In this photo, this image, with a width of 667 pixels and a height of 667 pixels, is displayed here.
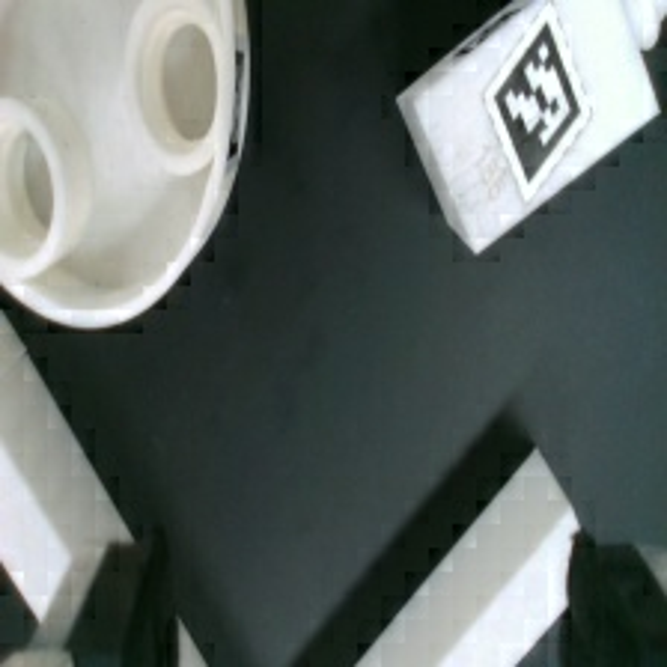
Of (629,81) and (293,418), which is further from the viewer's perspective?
(293,418)

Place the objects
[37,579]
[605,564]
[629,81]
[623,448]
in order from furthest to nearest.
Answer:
1. [623,448]
2. [37,579]
3. [629,81]
4. [605,564]

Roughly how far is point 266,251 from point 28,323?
0.314ft

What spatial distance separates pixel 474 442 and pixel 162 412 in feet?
0.437

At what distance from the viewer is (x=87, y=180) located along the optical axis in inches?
6.48

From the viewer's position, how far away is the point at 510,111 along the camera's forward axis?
0.488 ft

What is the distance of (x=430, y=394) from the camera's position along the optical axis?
20.0cm

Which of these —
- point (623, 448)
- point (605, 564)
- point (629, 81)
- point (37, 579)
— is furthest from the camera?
point (623, 448)

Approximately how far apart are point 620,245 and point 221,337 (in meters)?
0.165

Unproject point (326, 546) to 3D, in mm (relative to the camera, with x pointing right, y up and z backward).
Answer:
(-5, -55, -209)

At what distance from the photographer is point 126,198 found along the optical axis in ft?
0.553

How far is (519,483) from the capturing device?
0.664 feet

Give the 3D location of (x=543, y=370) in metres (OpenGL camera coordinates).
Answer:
(0.088, -0.010, -0.201)

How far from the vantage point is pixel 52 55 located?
6.31 inches

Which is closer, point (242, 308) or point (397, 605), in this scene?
point (242, 308)

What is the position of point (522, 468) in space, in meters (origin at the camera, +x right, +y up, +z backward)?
(0.080, -0.035, -0.206)

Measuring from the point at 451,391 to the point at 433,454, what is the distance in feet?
0.057

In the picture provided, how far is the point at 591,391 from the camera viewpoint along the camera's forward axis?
204mm

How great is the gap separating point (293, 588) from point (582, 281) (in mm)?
144

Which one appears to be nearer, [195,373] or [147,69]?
[147,69]

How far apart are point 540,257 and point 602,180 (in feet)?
0.096

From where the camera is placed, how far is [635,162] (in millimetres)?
189

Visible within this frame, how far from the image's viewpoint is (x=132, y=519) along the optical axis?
0.202 metres
